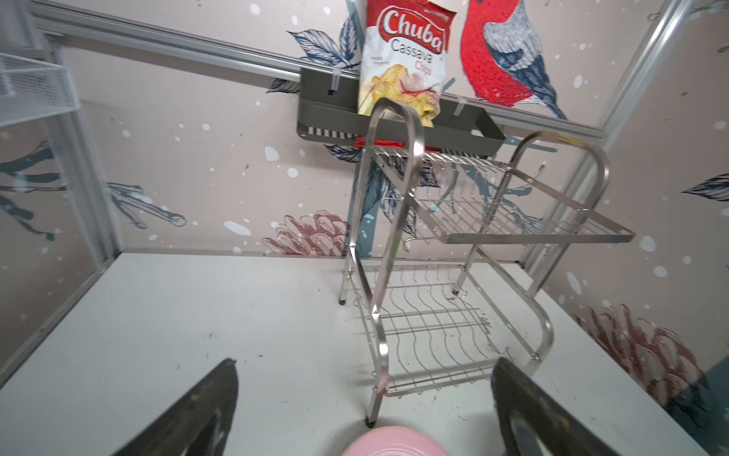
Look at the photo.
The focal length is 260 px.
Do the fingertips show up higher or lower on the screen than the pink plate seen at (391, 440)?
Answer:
higher
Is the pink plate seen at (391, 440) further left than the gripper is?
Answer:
nope
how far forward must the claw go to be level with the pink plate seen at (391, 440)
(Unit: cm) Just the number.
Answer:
12.4
